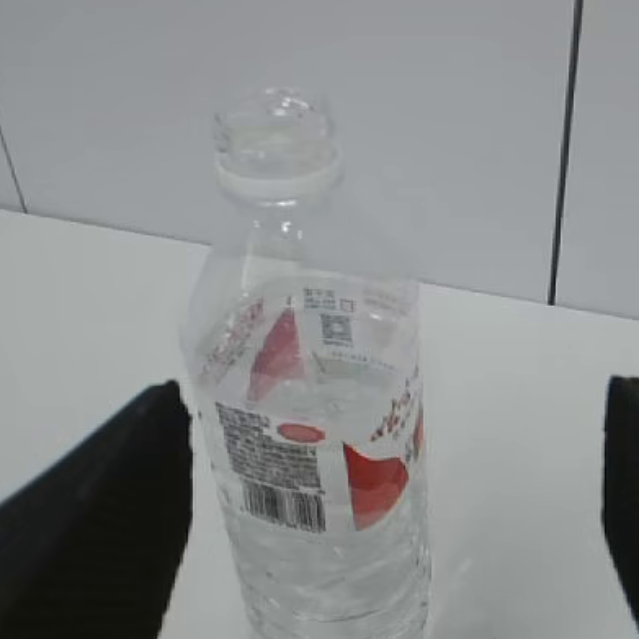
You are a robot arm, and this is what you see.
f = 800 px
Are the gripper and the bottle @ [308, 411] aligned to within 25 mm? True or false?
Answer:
false
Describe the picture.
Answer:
An uncapped clear plastic bottle with a red and white label stands on a white surface in front of pale panels, with dark gripper fingers at either side.
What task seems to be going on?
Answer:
A gripper seems to be approaching a clear plastic bottle to grasp it.
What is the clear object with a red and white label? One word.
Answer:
Bottle
